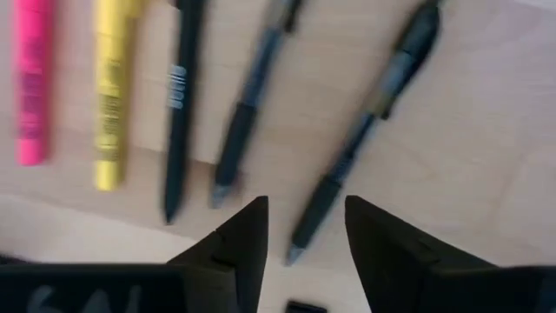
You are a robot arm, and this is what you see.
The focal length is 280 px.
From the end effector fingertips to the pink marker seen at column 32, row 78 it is 5 in.
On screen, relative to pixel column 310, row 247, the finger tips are higher.
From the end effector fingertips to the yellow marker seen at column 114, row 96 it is 4 in.
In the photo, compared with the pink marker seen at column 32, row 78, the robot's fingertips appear lower.
